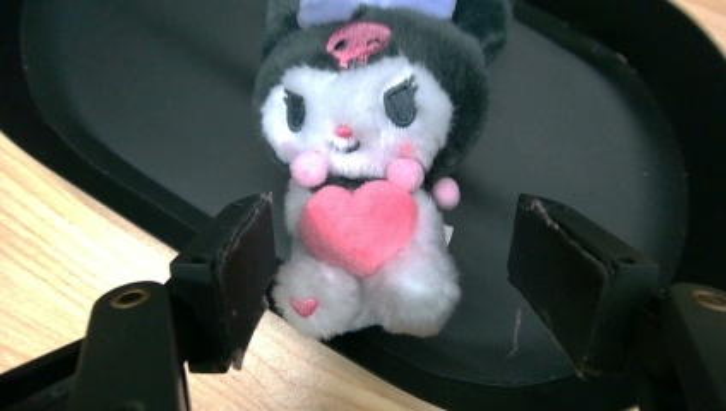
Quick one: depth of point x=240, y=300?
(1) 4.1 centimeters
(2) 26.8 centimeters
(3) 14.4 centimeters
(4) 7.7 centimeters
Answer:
4
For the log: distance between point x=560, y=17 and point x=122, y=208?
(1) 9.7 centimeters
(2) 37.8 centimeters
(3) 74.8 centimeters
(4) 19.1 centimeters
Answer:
4
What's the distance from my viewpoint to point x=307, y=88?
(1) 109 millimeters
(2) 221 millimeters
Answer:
1
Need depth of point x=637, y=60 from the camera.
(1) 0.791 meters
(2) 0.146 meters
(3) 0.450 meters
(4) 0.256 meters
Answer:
2
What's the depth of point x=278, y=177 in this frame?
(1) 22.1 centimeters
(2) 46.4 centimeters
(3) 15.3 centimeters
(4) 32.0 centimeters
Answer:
3
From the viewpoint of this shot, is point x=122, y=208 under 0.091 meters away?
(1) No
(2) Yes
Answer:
1
